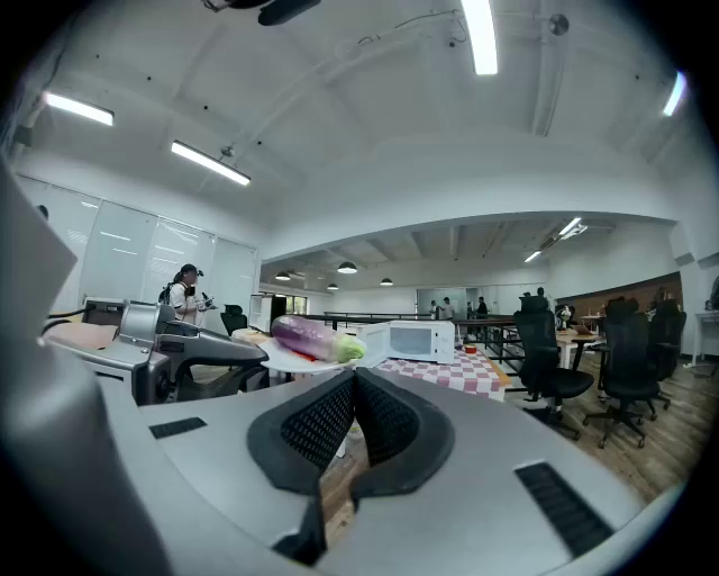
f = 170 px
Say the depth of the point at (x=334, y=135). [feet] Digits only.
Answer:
7.1
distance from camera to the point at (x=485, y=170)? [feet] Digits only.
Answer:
5.2
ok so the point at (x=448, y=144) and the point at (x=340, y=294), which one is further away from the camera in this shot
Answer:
point at (x=340, y=294)
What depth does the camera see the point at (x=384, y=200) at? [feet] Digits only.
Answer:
7.3
